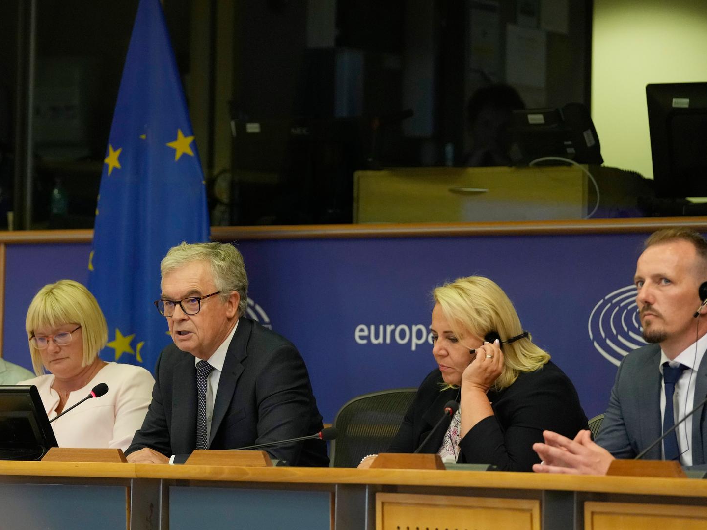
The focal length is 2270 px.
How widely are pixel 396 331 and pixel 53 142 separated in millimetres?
5120

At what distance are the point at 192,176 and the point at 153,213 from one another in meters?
0.21

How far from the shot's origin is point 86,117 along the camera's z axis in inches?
524

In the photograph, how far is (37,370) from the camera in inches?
300

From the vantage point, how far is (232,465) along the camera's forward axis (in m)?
4.90

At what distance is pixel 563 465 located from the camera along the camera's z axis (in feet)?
16.3

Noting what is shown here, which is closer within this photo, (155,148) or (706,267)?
(706,267)

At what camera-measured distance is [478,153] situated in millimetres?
11492

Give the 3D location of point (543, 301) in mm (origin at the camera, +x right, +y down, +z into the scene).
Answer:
(672, 129, 8031)

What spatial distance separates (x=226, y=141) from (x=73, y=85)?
4.17 ft

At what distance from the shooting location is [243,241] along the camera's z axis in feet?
28.5

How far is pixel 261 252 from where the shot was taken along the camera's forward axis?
864cm

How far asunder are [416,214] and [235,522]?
14.8ft

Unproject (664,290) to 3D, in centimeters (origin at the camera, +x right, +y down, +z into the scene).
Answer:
(80, 7, 583)

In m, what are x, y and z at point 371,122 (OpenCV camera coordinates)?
(0.10, -0.81, 12.85)

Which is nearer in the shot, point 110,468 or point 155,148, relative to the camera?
point 110,468

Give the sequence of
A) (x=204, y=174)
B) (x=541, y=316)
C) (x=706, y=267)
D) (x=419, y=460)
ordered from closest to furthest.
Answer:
(x=419, y=460) → (x=706, y=267) → (x=541, y=316) → (x=204, y=174)

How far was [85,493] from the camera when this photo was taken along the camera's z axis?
504cm

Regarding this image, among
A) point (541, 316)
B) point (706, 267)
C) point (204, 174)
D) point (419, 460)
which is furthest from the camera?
point (204, 174)

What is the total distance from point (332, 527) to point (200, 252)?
2.46m

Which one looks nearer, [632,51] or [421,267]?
[421,267]

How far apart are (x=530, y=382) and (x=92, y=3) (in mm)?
8167

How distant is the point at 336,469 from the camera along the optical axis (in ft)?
15.2
